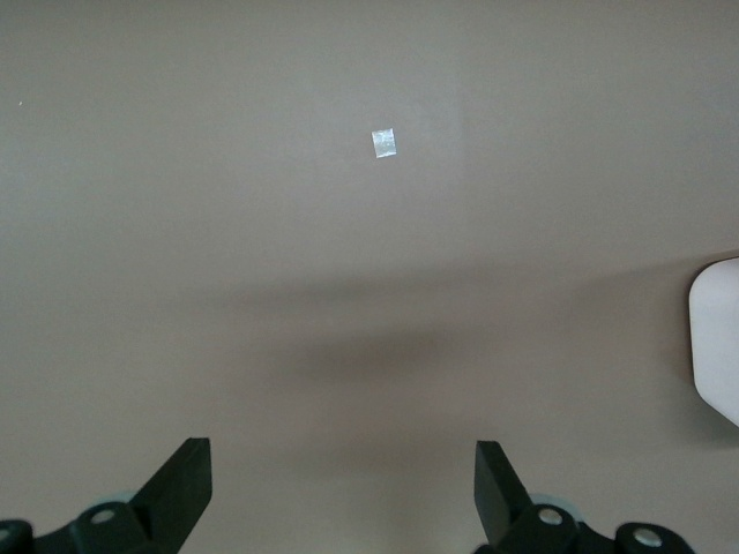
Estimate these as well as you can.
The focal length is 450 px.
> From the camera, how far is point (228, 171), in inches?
Looks like 20.8 in.
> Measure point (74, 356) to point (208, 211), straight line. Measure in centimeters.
About 26.6 cm, straight-line.
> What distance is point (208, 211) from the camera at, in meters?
0.536 m or so.
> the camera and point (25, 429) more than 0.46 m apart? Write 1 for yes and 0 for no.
1
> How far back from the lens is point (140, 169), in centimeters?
That's 52.6 cm.
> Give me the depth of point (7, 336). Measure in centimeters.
Looks like 57.4 cm.
